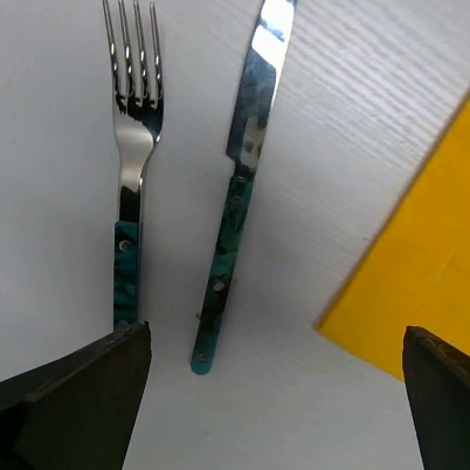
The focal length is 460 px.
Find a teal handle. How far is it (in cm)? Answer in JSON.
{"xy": [241, 187], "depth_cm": 23.1}
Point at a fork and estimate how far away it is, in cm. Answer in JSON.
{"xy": [139, 98], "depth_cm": 21.7}
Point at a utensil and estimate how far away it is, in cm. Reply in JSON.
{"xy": [267, 52], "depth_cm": 21.2}
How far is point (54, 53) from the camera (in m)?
0.211
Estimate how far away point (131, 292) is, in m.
0.245
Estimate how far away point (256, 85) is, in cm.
21.7
